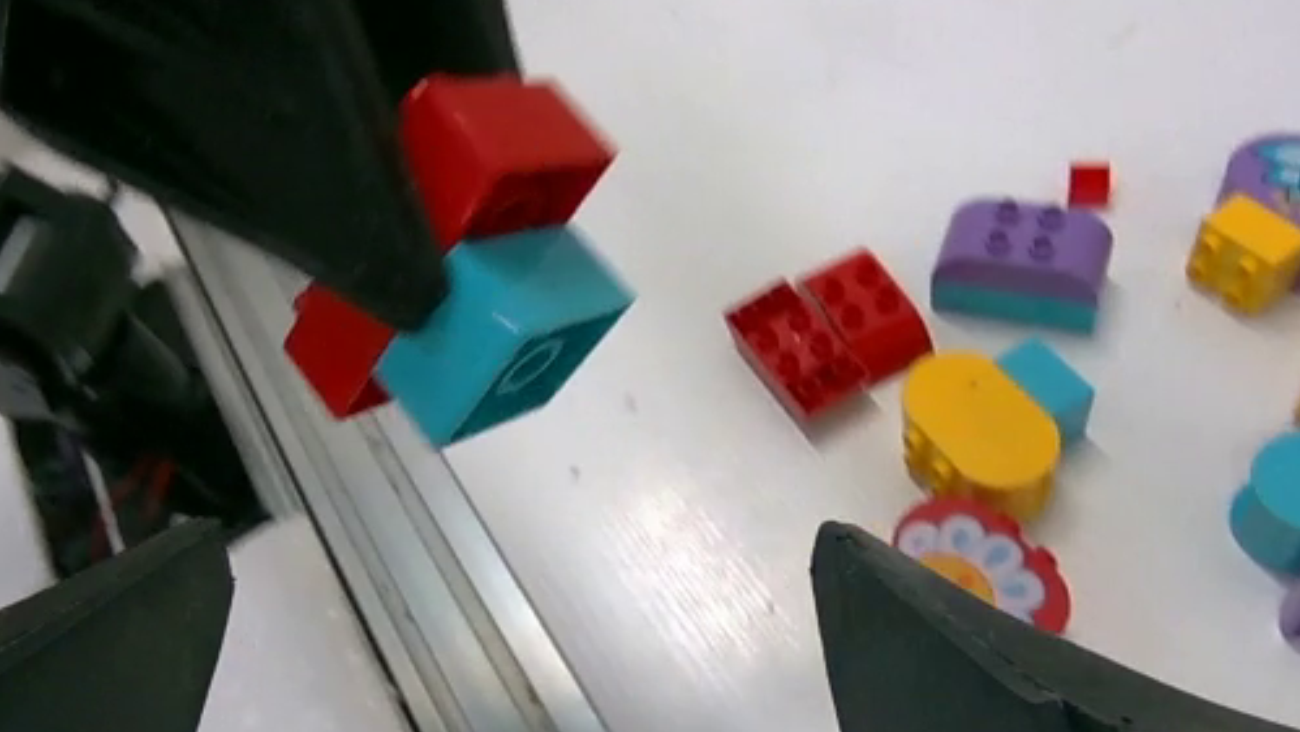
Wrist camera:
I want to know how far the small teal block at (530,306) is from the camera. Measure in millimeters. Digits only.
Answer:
163
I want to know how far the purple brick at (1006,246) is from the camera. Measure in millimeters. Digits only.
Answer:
392
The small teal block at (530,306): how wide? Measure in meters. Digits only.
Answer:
0.04
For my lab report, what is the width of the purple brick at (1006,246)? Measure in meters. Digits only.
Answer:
0.04
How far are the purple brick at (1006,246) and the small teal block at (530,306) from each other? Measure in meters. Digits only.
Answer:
0.29
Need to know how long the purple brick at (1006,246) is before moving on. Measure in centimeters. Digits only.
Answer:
6
